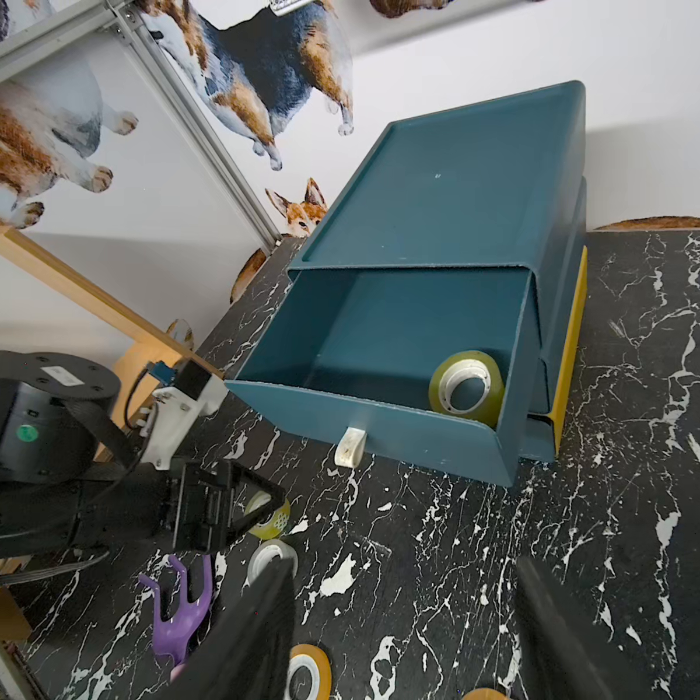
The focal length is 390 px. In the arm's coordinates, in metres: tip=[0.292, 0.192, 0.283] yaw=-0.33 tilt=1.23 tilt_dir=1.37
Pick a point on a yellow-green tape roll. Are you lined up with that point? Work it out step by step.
Yellow-green tape roll: pixel (466, 366)
Where the gripper would land, going straight down: (536, 687)
Error right in the image ≈ 0.004 m
Error up in the image ≈ 0.142 m
Image right, in the arm's axes = (cos(yaw), sin(yaw)) = (cos(-0.33), sin(-0.33)) = (0.946, -0.324)
Image up, in the arm's axes = (-sin(yaw), cos(yaw)) = (0.324, 0.946)
Move = error right · image right + error up · image up = 0.004 · (0.946, -0.324) + 0.142 · (0.324, 0.946) = (0.050, 0.133) m
Target = tip + move = (0.292, 0.192) + (0.050, 0.133) = (0.342, 0.325) m
Length of the move = √(0.050² + 0.133²) = 0.142 m
Lined up (within 0.02 m)? 0.142 ≥ 0.02, so no
